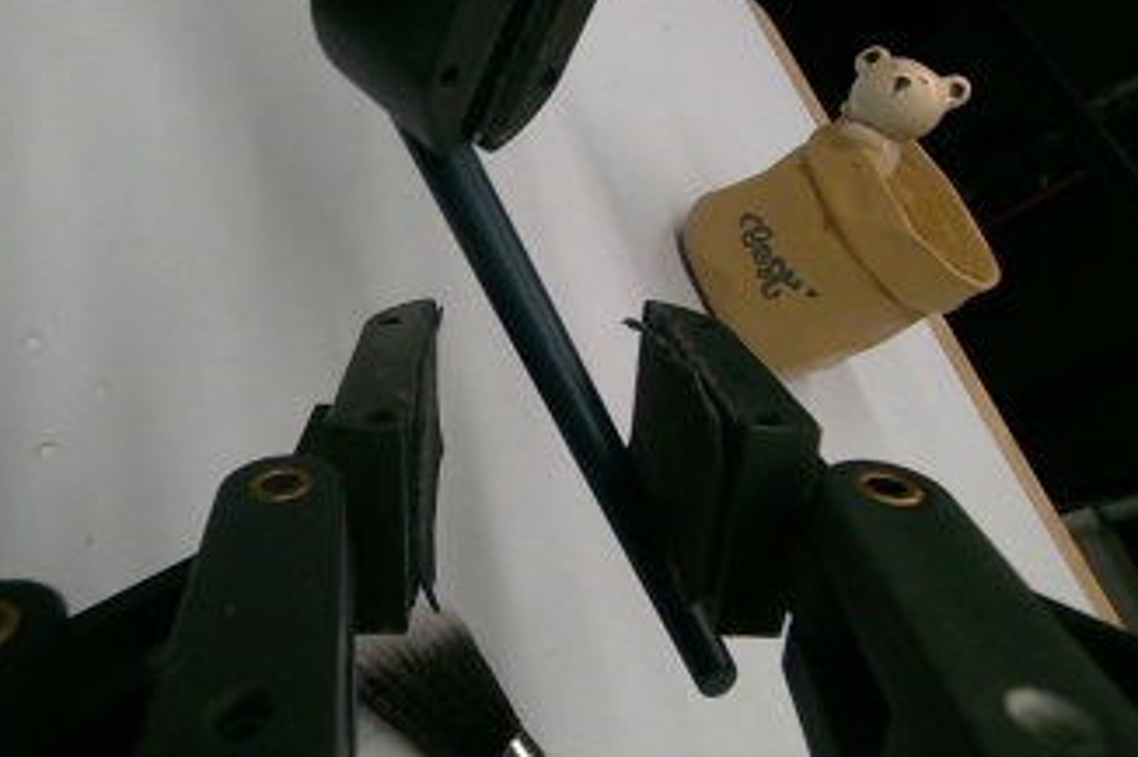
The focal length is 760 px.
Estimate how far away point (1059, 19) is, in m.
1.384
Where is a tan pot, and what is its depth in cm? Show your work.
Location: (832, 249)
Opposite edges: (783, 163), (886, 341)
Span in the image = sqrt((886 - 783)^2 + (341 - 163)^2) = 206 px
Physical span: about 7.2 cm
Depth = focal length * physical span / span in the image = 760 * 7.2 / 206 = 26.6 cm
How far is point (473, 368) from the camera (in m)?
0.205
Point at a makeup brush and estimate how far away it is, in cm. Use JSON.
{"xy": [427, 678], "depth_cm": 13.7}
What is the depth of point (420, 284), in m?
0.211
